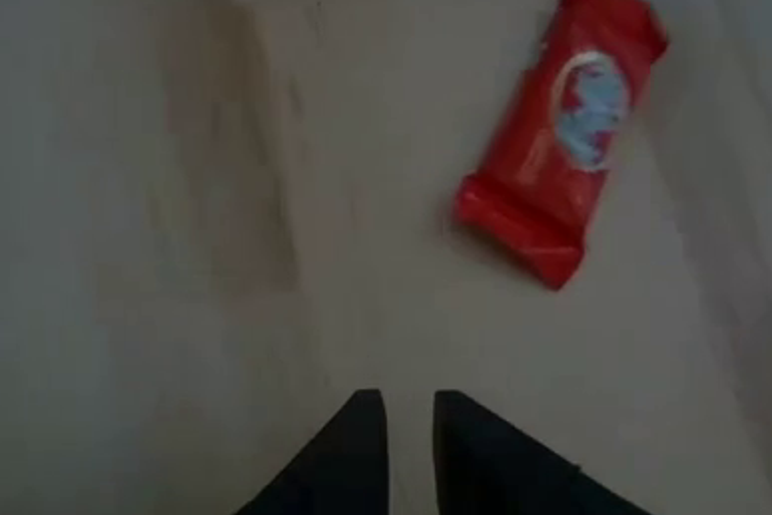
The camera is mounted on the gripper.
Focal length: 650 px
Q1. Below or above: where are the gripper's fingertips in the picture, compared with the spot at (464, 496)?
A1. In the picture, the gripper's fingertips are above the spot at (464, 496).

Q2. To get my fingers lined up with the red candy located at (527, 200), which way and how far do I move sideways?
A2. Roughly 3.2 cm right.

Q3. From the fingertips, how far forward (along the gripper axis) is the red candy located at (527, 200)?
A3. Approximately 6.2 cm.

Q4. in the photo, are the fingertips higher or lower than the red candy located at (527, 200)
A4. In the photo, the fingertips appear lower than the red candy located at (527, 200).

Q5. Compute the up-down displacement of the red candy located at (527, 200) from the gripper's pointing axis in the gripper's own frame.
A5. Target offset 2.4 cm up.

